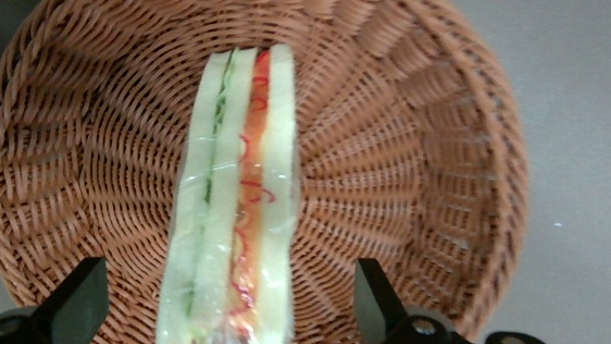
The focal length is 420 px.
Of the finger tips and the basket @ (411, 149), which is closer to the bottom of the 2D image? The finger tips.
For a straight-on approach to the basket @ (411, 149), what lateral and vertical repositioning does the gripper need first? 0.100m to the right / 0.025m up.
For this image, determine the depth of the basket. 0.252m.
